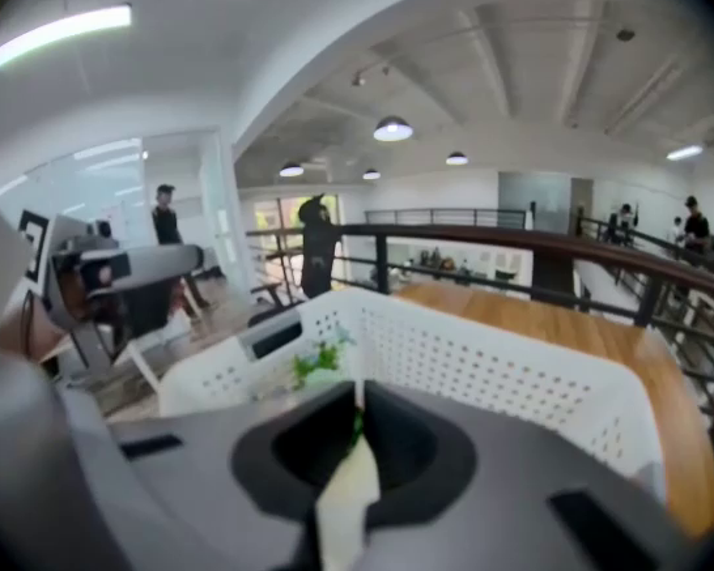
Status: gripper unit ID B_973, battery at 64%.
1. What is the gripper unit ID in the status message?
The gripper unit ID is B_973.
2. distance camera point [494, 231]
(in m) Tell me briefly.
Somewhere near 0.68 metres.
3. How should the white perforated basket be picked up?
Grip it by the handle opening in its rim and keep it level so nothing inside spills out.
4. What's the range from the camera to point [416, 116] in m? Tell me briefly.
Point [416, 116] sits about 4.04 metres away.
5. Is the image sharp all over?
No, it is rather soft and blurry, especially on the gripper parts close to the camera.
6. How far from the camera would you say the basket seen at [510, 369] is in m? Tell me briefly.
Somewhere near 0.15 metres.
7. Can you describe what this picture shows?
A wide-angle view past a grey and black gripper shows a white perforated basket with something green in it, beside a railing in a bright indoor space with hanging lamps and some people in the background.
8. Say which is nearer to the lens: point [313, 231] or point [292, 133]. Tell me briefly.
Point [313, 231].
